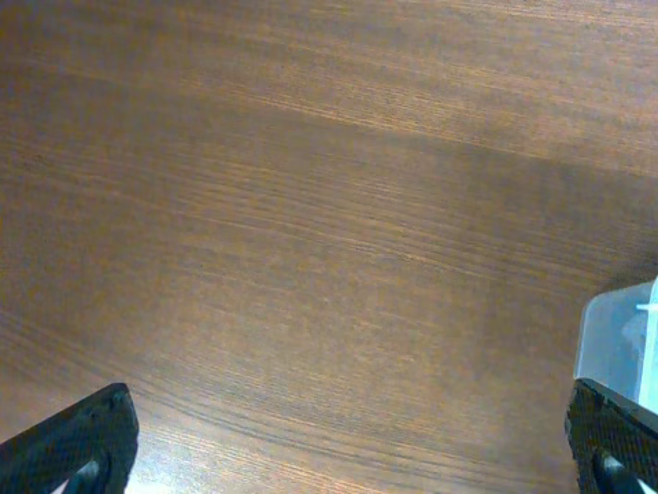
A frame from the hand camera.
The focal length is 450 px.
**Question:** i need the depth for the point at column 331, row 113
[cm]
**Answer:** 38.3 cm

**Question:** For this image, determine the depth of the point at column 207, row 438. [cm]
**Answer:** 36.6 cm

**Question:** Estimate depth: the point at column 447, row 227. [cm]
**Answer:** 35.5 cm

